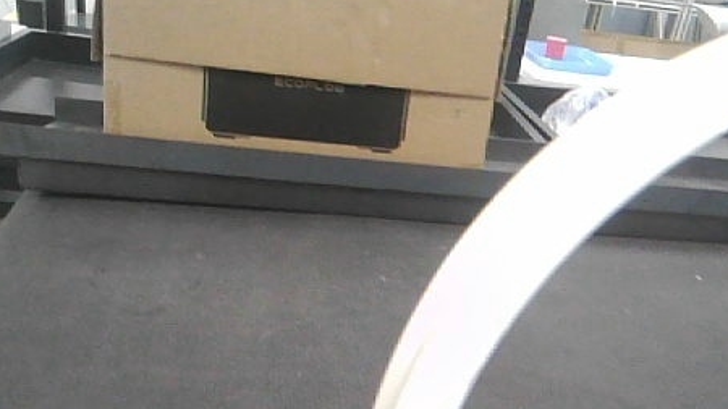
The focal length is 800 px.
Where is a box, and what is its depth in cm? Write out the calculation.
Location: (296, 49)
Edge pixels: (102, 33), (499, 74)
Apparent size = √((499 - 102)² + (74 - 33)²) = 399 px
True size ≈ 44.8 cm
Depth = focal length × true size / apparent size = 800 × 44.8 / 399 = 89.8 cm
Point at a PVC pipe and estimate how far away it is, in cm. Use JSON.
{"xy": [490, 267], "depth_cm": 9.1}
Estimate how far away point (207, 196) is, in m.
0.943
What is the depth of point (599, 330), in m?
0.811
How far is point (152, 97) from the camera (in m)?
0.901
